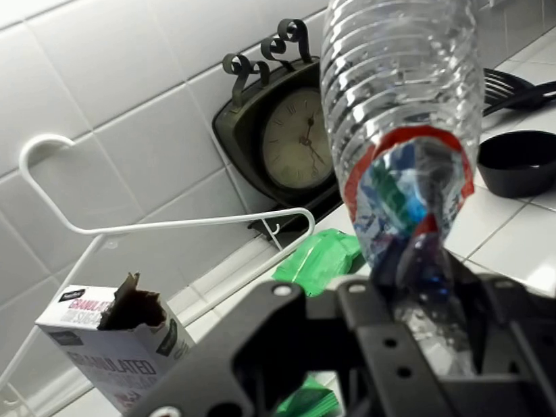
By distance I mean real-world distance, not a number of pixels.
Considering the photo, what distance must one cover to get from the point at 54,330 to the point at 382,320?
34.6 cm

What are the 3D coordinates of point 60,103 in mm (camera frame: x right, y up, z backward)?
(-211, 103, -507)

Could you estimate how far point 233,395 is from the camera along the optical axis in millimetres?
91

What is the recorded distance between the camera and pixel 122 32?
0.513 metres

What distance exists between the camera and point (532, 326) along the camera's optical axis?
99 mm

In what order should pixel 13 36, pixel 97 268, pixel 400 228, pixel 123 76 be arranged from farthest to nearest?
1. pixel 97 268
2. pixel 123 76
3. pixel 13 36
4. pixel 400 228

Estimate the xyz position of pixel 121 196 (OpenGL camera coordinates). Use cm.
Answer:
(-17.1, 1.4, -56.8)

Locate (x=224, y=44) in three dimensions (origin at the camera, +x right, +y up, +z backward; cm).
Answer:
(-5.9, 18.5, -56.9)

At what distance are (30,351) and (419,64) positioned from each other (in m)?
0.545

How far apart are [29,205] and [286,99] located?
0.291 meters

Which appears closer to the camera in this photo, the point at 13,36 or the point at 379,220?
the point at 379,220

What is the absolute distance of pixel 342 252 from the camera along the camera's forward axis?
0.554 meters

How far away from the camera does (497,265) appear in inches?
19.27

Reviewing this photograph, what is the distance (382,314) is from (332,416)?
0.029 m

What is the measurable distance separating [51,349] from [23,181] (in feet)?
0.626

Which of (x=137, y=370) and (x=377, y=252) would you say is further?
(x=137, y=370)

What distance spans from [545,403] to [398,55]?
11.6 cm

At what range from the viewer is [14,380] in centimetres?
55.8

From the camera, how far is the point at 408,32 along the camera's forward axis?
6.26 inches

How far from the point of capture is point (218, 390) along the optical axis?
9.3 cm

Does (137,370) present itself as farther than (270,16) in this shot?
No

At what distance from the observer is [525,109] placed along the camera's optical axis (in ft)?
2.319

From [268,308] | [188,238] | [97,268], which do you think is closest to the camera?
[268,308]
